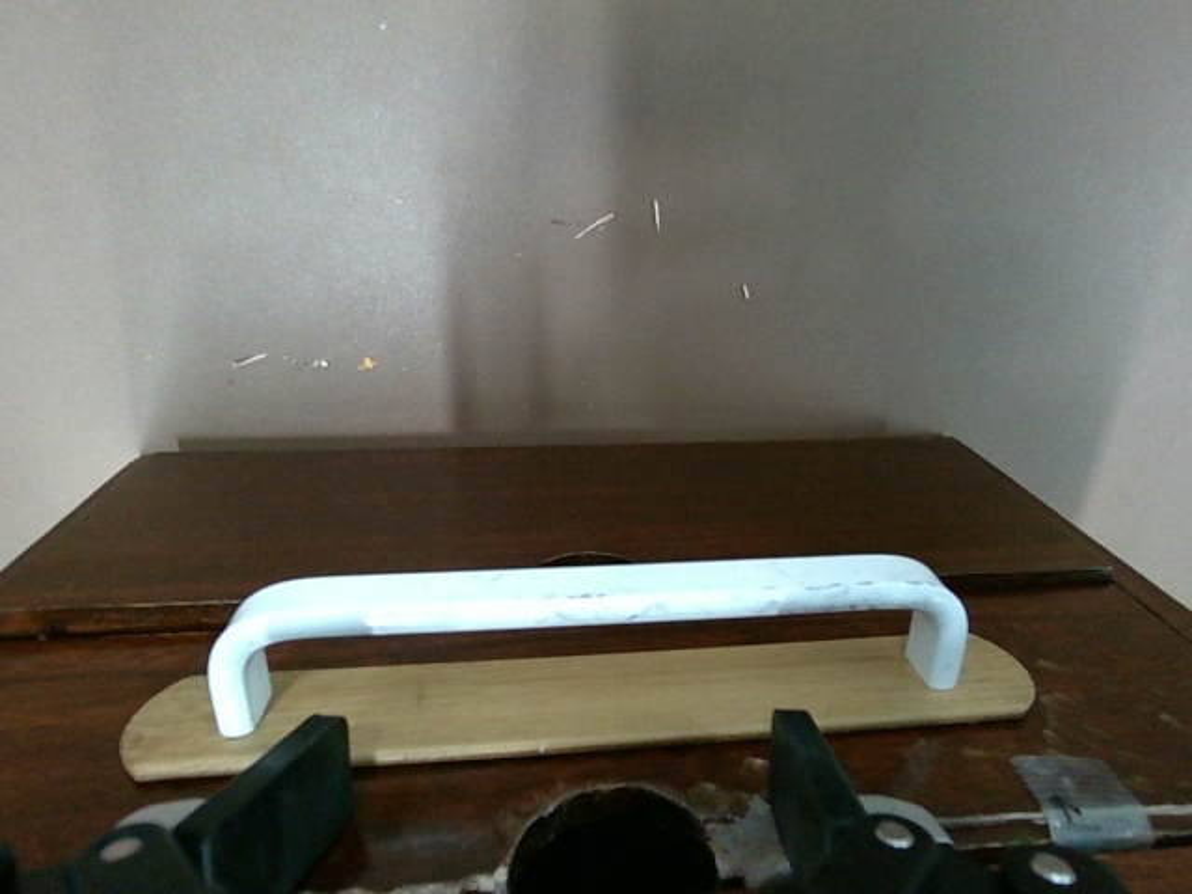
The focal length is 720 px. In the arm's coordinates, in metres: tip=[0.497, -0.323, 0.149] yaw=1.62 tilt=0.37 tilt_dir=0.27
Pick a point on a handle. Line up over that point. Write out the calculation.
Handle: at (742, 587)
Going straight down, the gripper lands at: (556, 727)
Offset right in the image ≈ 0.041 m
Offset up in the image ≈ 0.036 m
Image right, in the arm's axes = (cos(yaw), sin(yaw)) = (cos(1.62), sin(1.62)) = (-0.049, 0.999)
Image up, in the arm's axes = (-sin(yaw), cos(yaw)) = (-0.999, -0.049)
Move = offset right * image right + offset up * image up = 0.041 * (-0.049, 0.999) + 0.036 * (-0.999, -0.049) = (-0.038, 0.039) m
New position = tip + move = (0.497, -0.323) + (-0.038, 0.039) = (0.459, -0.284) m
Length of the move = sqrt((-0.038)^2 + 0.039^2) = 0.054 m
Lined up to begin with (within 0.02 m)? 0.054 >= 0.02, so no
